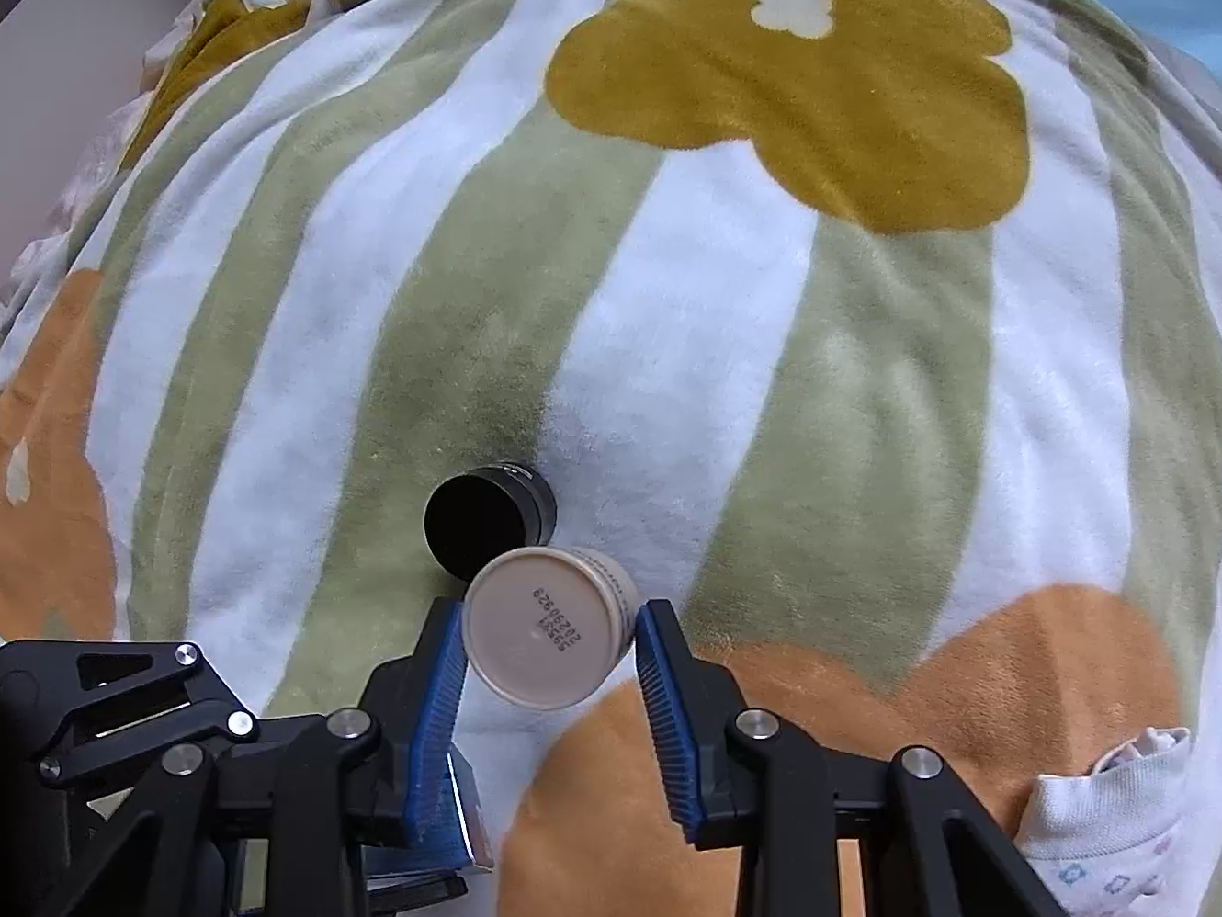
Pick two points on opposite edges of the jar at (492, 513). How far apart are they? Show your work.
True size ~ 4.4 cm
Endpoints: (429, 547), (548, 484)
Size in the image = sqrt((548 - 429)**2 + (547 - 484)**2) = 135 px
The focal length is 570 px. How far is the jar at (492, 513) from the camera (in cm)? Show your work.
Distance from the camera = focal length * true size / size in the image = 570 * 4.4 / 135 = 18.6 cm
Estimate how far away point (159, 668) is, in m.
0.120
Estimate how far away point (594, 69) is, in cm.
22.6
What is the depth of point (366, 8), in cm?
27.3
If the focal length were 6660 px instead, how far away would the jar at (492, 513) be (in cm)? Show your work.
Distance from the camera = focal length * true size / size in the image = 6660 * 4.4 / 135 = 217.1 cm
